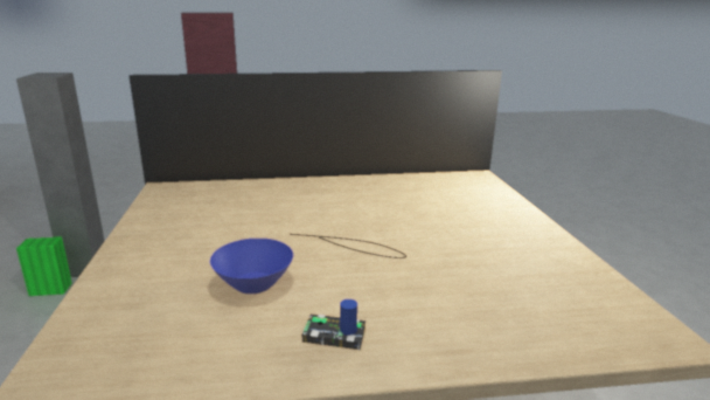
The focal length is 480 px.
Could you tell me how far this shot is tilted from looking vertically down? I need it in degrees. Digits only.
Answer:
68
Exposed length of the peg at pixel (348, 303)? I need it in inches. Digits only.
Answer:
2.1
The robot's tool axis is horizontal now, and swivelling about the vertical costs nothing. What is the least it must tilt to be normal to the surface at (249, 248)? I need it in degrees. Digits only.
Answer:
32
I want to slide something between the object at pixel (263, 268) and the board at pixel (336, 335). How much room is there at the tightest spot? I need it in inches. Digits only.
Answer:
4.0
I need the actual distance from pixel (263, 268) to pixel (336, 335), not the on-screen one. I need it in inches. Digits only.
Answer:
10.9
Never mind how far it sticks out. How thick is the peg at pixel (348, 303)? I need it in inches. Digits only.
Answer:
1.2
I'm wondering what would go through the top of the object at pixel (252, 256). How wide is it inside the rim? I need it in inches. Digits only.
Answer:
6.4
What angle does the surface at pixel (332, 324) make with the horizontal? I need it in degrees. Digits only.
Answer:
0
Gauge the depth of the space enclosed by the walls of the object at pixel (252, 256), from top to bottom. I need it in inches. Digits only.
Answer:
2.3
